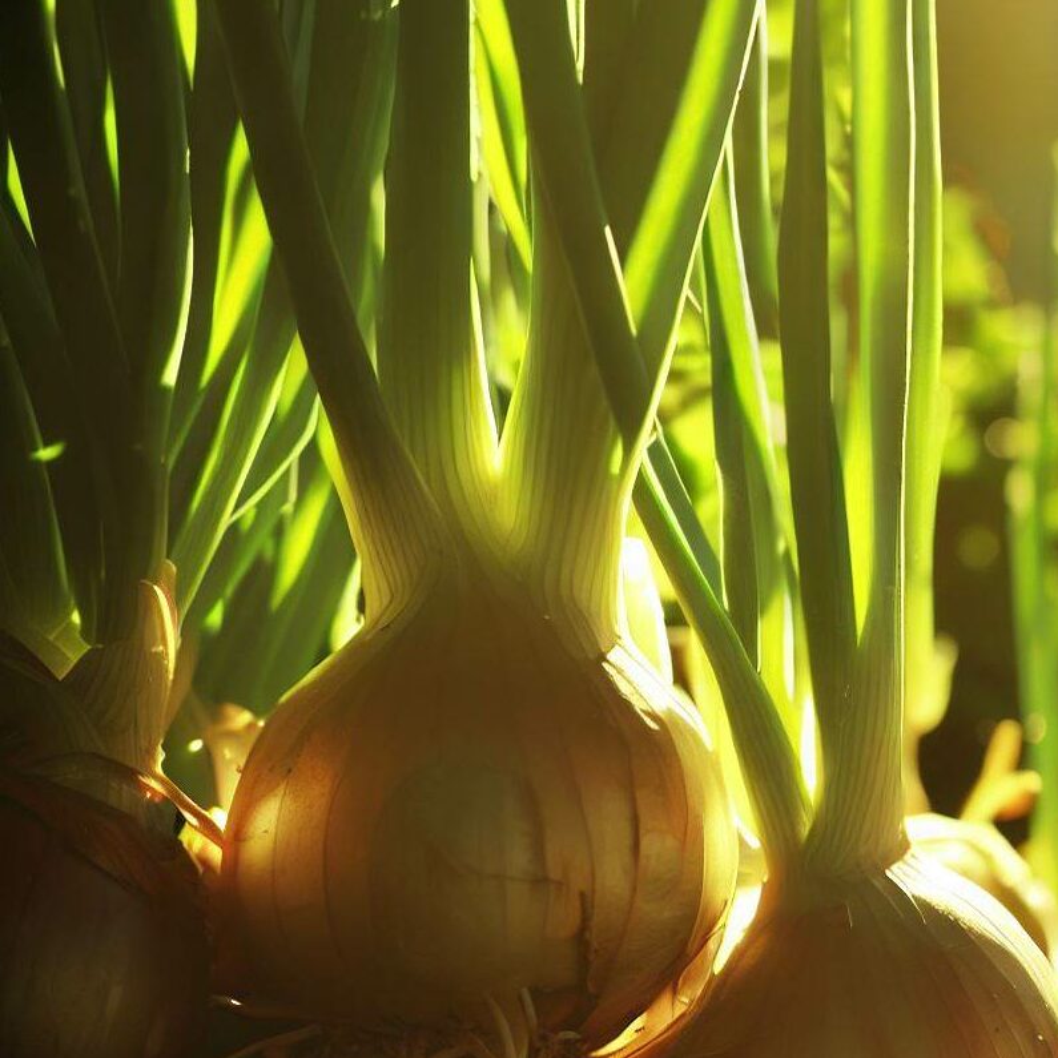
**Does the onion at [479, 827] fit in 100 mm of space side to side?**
Yes.

